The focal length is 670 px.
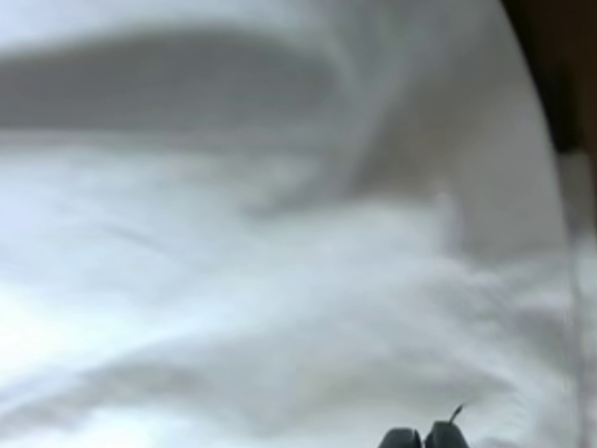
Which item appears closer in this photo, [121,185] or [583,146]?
[583,146]

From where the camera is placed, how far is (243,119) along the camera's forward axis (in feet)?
0.445

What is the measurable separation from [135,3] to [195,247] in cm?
4.9

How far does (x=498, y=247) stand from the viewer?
132 millimetres

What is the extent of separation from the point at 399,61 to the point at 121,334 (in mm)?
88

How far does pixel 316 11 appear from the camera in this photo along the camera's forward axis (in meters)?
0.124

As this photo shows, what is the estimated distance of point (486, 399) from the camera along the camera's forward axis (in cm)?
14.5

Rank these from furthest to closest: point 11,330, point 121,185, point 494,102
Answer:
point 11,330 > point 121,185 > point 494,102

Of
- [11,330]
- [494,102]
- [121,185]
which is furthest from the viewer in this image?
[11,330]

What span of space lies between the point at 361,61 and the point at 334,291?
0.160 ft

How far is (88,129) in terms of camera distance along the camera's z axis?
0.143 metres

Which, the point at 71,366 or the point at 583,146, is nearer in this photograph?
the point at 583,146

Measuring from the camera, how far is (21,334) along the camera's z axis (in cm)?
16.7

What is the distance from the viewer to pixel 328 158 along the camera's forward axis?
13.4cm

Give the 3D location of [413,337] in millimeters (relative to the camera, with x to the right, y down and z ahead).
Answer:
(25, 24, 144)

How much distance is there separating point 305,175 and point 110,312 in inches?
2.22

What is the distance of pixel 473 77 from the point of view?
122 mm

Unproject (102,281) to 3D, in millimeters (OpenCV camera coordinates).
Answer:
(-41, 12, 156)

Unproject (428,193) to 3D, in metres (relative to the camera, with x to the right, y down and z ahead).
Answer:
(0.026, -0.006, 0.132)

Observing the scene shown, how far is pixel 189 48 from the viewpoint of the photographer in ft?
0.433

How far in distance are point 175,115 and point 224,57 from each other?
0.016 meters

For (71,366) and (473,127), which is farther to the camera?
(71,366)

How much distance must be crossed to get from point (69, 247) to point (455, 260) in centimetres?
8.2
